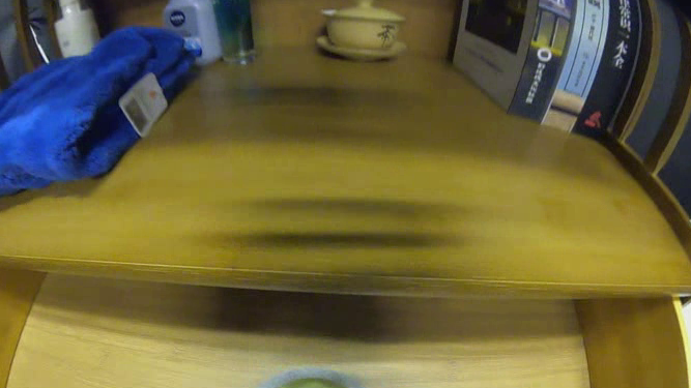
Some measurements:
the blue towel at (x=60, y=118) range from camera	12.3 cm
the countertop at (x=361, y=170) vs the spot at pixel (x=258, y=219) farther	The countertop at (x=361, y=170)
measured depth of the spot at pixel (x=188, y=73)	26.7 cm
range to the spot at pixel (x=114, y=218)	13.5 cm
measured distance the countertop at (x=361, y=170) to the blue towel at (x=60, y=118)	15.8 cm
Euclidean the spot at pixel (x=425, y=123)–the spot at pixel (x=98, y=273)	20.9 cm
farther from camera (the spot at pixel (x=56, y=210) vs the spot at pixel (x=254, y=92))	The spot at pixel (x=254, y=92)
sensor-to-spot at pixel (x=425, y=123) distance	21.8 cm
